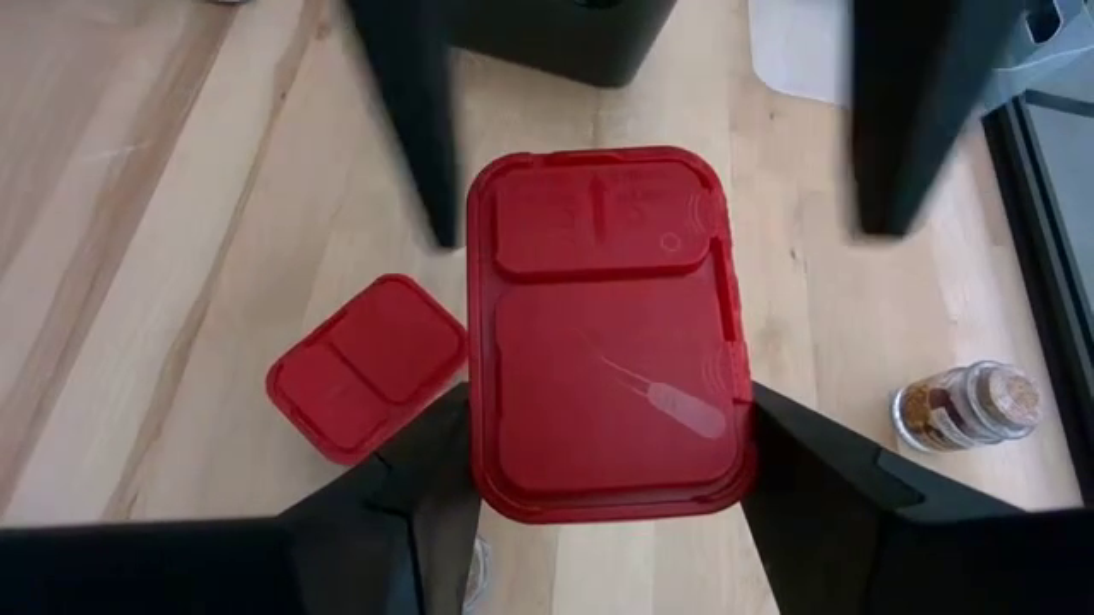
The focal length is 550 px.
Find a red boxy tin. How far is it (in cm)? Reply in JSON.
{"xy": [609, 333], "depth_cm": 9.1}
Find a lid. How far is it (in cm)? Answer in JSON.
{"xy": [484, 462], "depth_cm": 8.7}
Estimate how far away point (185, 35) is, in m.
0.331
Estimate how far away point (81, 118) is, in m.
0.299
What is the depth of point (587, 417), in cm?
8.7
